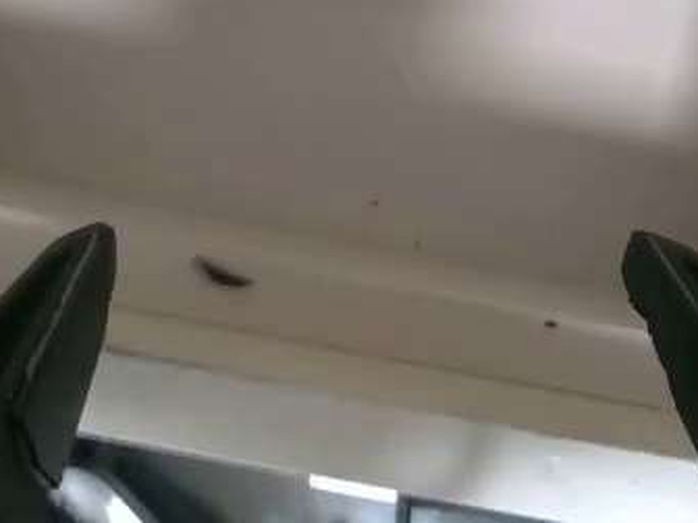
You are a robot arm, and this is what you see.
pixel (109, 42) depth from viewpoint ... 309 mm
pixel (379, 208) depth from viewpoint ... 315 mm
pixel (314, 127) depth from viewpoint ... 314 mm
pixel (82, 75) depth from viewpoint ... 309 mm
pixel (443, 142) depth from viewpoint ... 315 mm
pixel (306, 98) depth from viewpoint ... 313 mm
